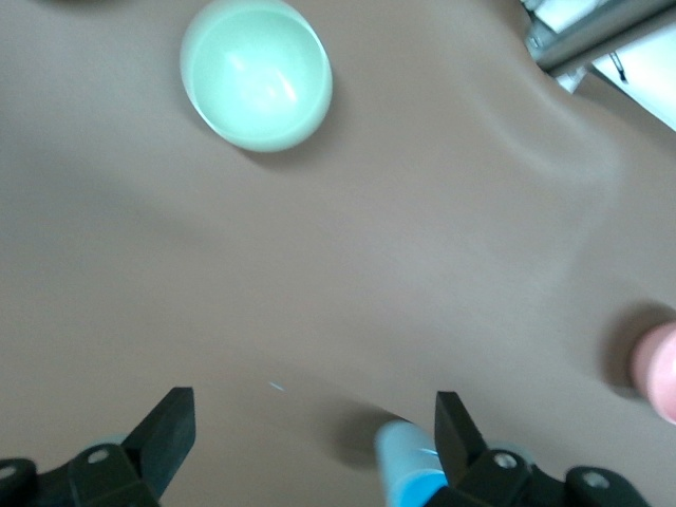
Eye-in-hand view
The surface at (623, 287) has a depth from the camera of 52.4cm.
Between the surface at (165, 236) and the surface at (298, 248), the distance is 14.4cm.
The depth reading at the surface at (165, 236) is 44.1cm.
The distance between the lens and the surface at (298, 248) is 46.2cm.
